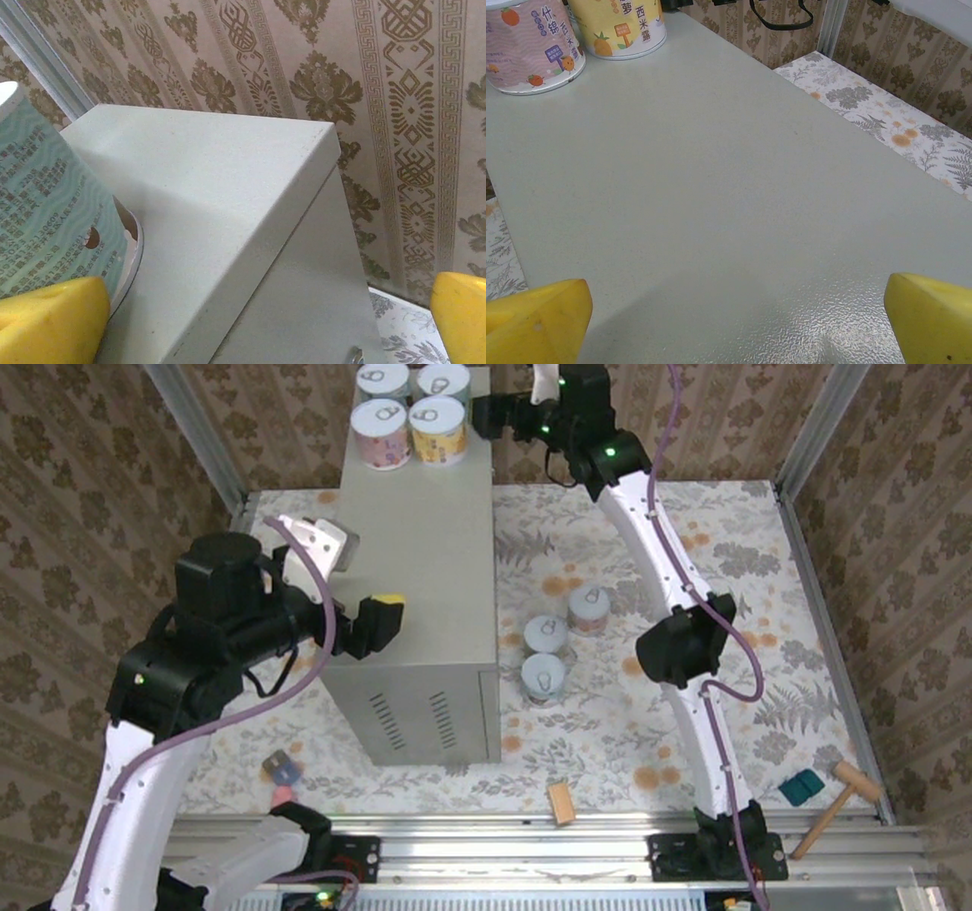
In the eye-in-hand camera, the up/down gap between the gripper's aim and the pale blue can near column 47, row 210 is 27 mm up.
Compared with the jaws, the pale blue can near column 47, row 210 is off to the left.
